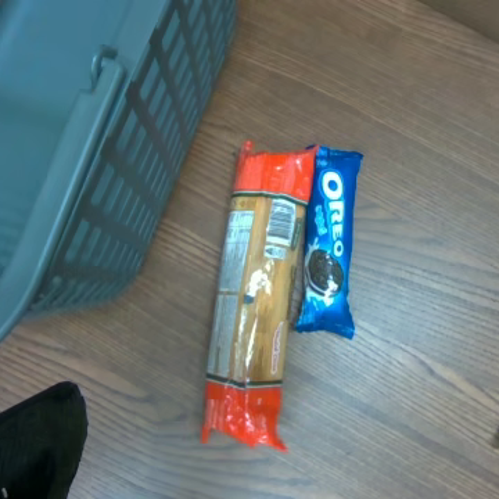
(1) What left-right shift would put the TCP in line with the blue Oreo pack at pixel <333, 196>? (Unit: centimeters)
Solution: right 1.7 centimeters
(2) Does the long orange cracker pack at pixel <275, 173> lie left or right of the jaws?
Solution: left
(3) In gripper-forward terms, how far away is the long orange cracker pack at pixel <275, 173> from the tips? (Unit: centimeters)
Solution: about 36.0 centimeters
(4) How far must I push the gripper forward so the fingertips line up with the blue Oreo pack at pixel <333, 196>? (Unit: centimeters)
Solution: about 36.0 centimeters
